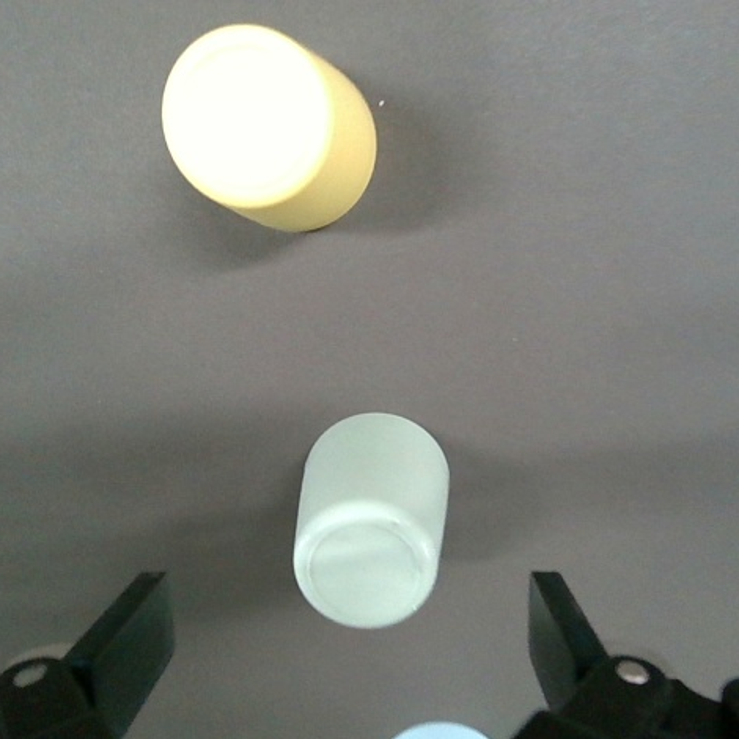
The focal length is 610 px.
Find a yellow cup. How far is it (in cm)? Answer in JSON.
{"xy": [268, 126], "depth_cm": 19.4}
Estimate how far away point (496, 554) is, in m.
0.325
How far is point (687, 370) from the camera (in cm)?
29.6
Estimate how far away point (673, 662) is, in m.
0.340
